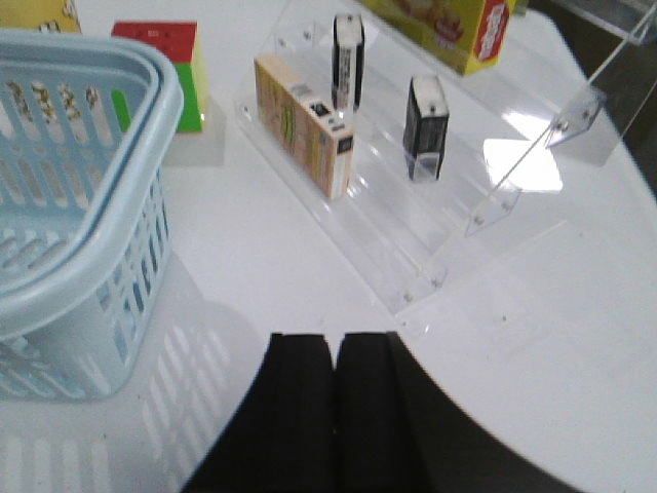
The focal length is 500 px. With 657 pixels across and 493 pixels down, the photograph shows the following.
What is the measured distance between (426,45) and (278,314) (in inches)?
10.40

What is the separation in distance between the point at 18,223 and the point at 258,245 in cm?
21.7

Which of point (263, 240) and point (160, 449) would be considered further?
point (263, 240)

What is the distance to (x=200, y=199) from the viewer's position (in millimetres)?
507

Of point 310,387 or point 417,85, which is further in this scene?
point 417,85

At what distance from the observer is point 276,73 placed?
0.510 meters

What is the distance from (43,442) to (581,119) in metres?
0.443

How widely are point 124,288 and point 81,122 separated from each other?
14.7cm

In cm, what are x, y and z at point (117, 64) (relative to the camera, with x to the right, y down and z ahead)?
(-14.3, -11.7, 35.1)

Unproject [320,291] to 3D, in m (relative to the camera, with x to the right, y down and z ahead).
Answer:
(-0.004, 0.050, 0.445)

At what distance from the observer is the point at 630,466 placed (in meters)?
0.366

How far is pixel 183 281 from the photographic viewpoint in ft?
1.457

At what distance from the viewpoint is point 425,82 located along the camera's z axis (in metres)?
0.402

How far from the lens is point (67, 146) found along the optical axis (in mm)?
403

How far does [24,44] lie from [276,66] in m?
0.236

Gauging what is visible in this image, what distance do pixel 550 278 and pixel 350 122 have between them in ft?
0.768

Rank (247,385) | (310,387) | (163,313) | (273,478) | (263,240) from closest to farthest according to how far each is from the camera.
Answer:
(273,478)
(310,387)
(247,385)
(163,313)
(263,240)

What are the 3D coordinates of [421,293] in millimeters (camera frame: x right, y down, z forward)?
(84, 51, 443)

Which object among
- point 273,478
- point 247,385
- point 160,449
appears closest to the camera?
point 273,478

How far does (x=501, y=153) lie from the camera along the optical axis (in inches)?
22.78

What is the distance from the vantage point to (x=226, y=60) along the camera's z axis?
668mm

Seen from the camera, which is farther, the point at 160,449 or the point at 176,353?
the point at 176,353

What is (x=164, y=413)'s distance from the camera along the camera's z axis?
0.373m
